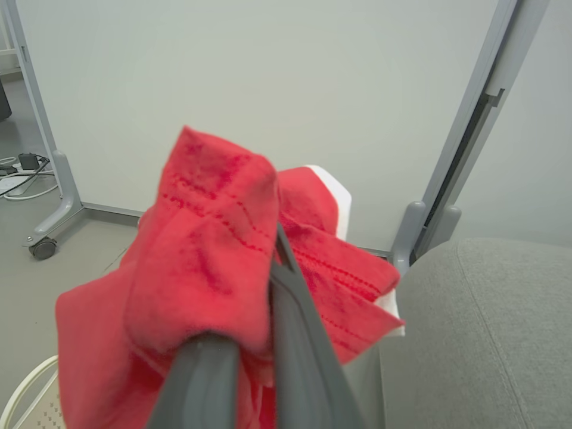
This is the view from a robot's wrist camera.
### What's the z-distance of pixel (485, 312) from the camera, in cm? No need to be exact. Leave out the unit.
32

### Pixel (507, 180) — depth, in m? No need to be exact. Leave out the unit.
0.67

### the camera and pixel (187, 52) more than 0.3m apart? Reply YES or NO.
YES

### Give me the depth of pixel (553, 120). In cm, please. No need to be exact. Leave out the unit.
58

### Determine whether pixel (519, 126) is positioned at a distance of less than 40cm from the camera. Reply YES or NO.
NO

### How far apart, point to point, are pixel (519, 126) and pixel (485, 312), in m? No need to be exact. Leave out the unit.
0.47

